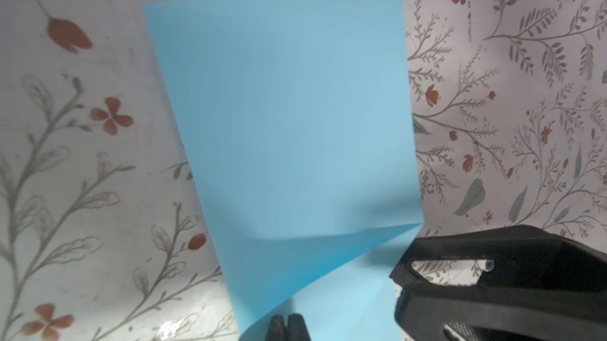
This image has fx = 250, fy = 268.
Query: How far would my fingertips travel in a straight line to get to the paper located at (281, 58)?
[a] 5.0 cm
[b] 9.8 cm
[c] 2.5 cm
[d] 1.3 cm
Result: [b]
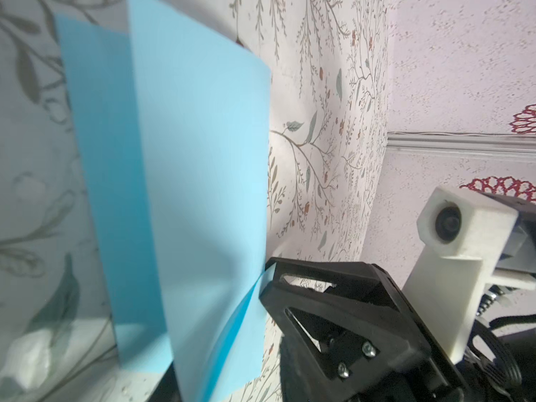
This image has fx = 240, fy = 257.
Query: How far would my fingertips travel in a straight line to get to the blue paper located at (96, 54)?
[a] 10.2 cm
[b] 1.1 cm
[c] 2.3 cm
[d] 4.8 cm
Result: [a]
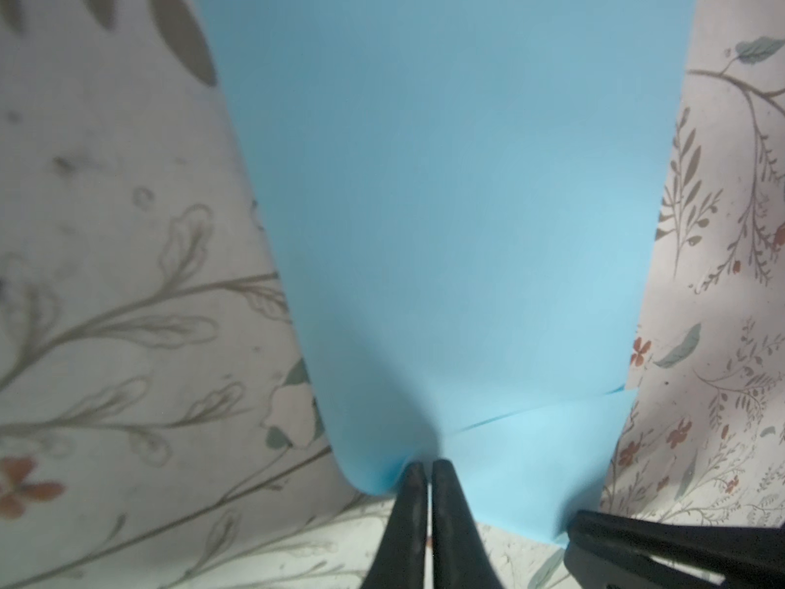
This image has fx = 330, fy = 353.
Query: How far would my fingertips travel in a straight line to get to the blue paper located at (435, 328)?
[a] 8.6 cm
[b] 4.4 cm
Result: [b]
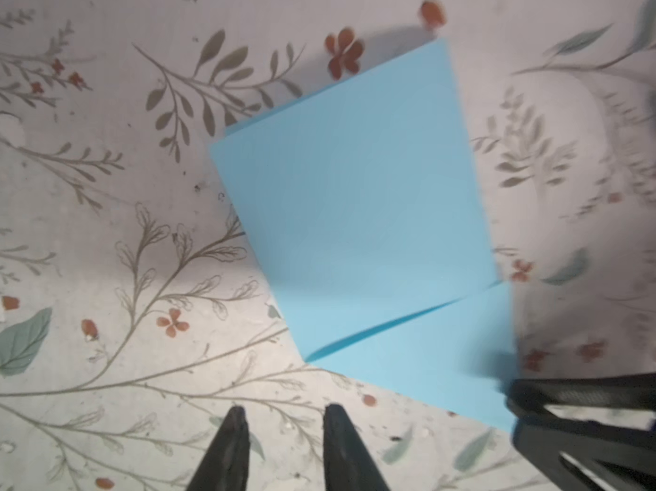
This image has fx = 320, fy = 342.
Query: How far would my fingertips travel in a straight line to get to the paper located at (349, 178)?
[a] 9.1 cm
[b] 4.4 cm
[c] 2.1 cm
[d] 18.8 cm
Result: [a]
